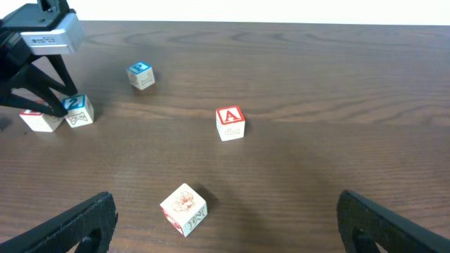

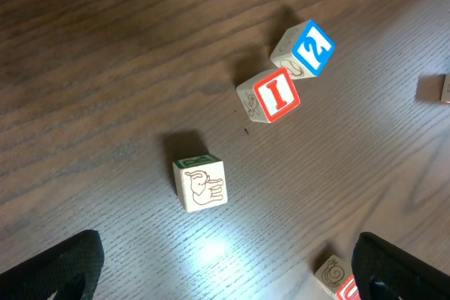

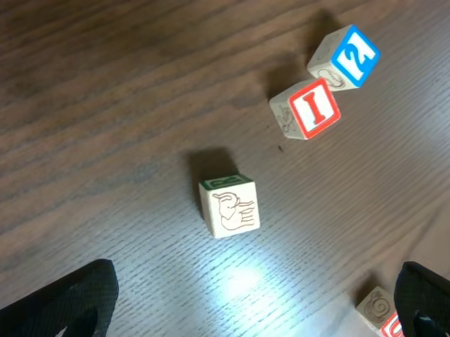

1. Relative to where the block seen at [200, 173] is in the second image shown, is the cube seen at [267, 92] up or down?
Up
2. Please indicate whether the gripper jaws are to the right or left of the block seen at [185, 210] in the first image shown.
Right
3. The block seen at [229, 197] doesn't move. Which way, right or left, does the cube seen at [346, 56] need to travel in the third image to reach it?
Left
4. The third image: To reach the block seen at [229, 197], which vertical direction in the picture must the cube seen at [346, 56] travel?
Down
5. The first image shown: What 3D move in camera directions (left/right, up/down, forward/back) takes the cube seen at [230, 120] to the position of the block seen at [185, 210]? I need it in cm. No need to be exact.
Left: 4 cm; down: 8 cm; back: 8 cm
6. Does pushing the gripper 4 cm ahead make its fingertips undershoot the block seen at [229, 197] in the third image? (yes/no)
Yes
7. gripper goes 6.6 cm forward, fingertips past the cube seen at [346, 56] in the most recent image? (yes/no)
No
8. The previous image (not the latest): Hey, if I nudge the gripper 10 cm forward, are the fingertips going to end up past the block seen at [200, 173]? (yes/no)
Yes
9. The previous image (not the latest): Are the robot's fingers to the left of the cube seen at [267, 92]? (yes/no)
Yes
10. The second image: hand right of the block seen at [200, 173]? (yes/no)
Yes
